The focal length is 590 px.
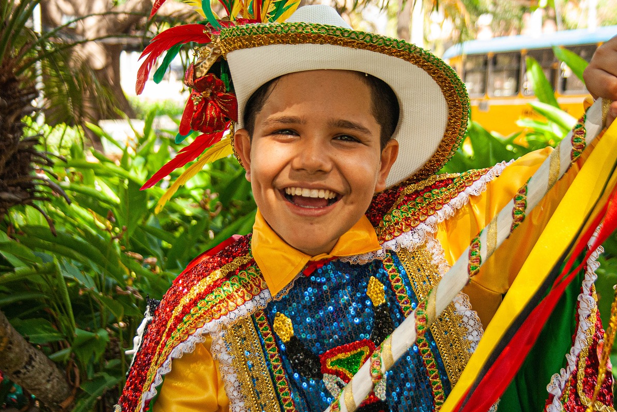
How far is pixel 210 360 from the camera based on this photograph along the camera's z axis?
4.91 feet

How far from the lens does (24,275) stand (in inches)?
80.2

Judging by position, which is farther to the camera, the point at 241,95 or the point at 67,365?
the point at 67,365

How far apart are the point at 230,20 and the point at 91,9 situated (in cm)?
591

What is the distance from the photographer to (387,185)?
69.8 inches

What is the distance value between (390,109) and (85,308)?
4.81 feet

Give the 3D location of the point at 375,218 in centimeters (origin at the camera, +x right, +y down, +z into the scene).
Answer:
(19, 4, 166)

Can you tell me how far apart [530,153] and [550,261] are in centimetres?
56

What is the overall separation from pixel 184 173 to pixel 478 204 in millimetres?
840

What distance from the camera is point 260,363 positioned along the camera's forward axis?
1.50 meters

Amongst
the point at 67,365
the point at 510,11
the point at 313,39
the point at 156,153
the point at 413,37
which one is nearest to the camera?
the point at 313,39

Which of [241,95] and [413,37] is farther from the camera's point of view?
[413,37]

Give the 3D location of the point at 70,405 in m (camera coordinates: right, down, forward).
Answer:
(-0.81, 0.68, 2.01)

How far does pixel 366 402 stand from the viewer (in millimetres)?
1467

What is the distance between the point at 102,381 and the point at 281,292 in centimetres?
90

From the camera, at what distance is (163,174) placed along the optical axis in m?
1.73

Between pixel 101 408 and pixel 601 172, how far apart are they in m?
1.81

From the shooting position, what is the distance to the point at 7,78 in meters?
1.99

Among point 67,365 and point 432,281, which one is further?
point 67,365

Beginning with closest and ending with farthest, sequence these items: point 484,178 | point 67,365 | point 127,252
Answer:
1. point 484,178
2. point 67,365
3. point 127,252

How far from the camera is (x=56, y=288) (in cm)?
219

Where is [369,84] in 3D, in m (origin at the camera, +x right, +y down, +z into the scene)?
(0.15, -0.31, 1.49)

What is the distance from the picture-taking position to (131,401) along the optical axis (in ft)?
4.81
